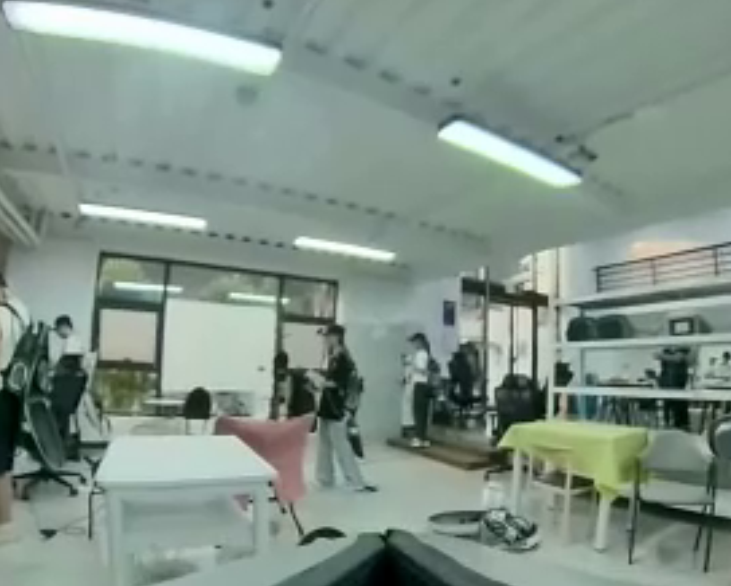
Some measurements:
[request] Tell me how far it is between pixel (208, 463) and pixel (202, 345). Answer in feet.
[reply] 12.5
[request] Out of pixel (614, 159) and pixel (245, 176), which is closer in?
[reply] pixel (614, 159)
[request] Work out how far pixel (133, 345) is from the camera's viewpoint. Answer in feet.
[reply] 15.2
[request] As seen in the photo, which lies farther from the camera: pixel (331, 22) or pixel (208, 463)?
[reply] pixel (331, 22)
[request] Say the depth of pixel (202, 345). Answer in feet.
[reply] 16.1
